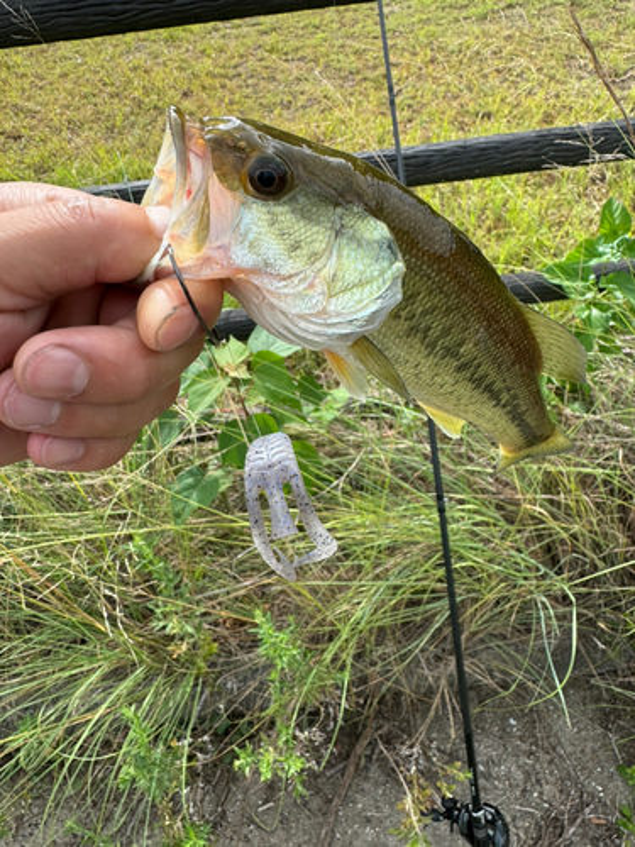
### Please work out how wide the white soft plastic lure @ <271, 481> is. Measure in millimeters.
17mm

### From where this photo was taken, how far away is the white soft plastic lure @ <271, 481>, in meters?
0.246m

